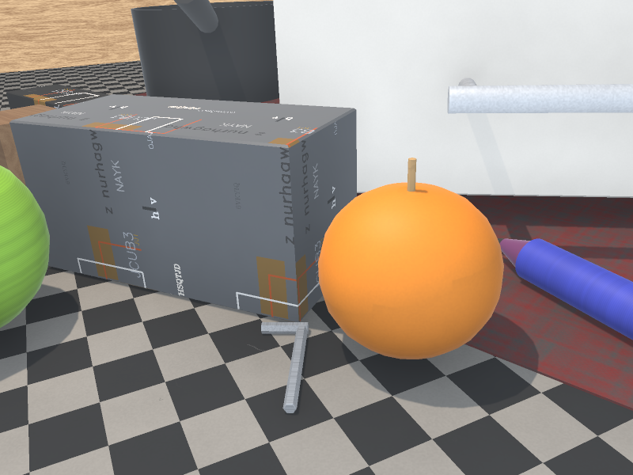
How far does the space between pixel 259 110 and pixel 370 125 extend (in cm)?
6.4

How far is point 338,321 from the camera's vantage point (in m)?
0.178

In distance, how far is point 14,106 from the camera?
0.487 m

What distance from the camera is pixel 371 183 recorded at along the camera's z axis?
0.931ft

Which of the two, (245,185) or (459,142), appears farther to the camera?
(459,142)

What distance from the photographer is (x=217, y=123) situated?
8.36 inches

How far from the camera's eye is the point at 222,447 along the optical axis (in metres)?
0.156

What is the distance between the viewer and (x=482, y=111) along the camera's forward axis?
22.9 cm

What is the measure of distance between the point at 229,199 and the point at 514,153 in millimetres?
144

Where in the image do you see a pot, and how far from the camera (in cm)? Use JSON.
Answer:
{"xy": [210, 51], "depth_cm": 55.6}

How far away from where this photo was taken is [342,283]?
16.8 cm

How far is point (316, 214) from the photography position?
0.208 meters

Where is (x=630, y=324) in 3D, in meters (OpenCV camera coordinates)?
(0.103, 0.029, 0.185)

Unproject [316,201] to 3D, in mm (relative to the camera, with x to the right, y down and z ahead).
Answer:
(0, -13, 207)

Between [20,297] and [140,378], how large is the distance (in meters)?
0.054

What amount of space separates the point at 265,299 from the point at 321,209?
40 mm

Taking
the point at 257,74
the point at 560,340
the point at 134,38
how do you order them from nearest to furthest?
the point at 560,340
the point at 257,74
the point at 134,38

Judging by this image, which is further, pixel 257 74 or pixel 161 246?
pixel 257 74
